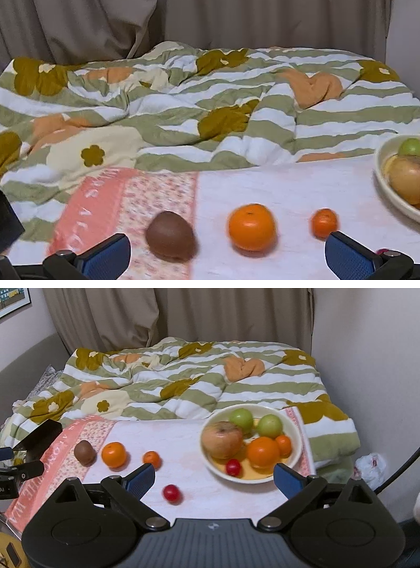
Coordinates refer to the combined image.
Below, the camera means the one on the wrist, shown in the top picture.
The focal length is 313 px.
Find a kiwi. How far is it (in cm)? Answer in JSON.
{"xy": [172, 236], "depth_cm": 34.0}
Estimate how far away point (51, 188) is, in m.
0.727
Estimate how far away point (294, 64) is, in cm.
118.6
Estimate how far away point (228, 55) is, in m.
1.311
